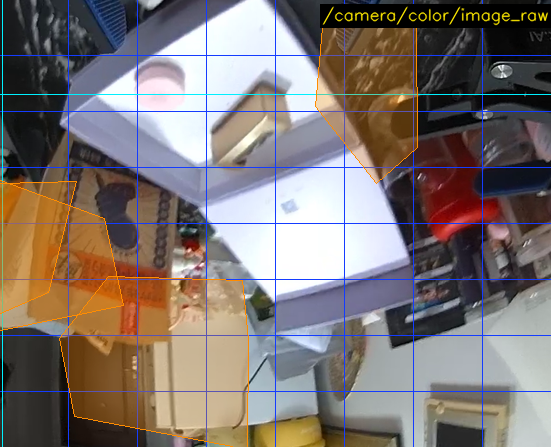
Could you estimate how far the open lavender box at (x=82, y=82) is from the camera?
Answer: 28.0 cm.
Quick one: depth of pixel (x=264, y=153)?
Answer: 43.6 cm.
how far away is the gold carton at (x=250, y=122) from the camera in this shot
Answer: 35.0 cm.
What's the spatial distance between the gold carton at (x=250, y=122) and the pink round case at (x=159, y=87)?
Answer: 9.7 cm.
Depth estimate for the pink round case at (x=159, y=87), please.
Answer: 30.6 cm.
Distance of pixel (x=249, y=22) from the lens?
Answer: 27.7 cm.
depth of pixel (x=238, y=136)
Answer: 36.5 cm.
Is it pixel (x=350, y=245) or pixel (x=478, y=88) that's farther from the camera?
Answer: Pixel (x=350, y=245).
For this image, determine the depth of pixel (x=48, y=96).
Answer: 31.6 cm.
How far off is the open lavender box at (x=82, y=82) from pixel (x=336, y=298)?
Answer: 44.4 cm.
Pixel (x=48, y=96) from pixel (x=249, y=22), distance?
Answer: 23.4 cm.
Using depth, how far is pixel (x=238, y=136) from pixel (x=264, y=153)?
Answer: 7.5 cm.
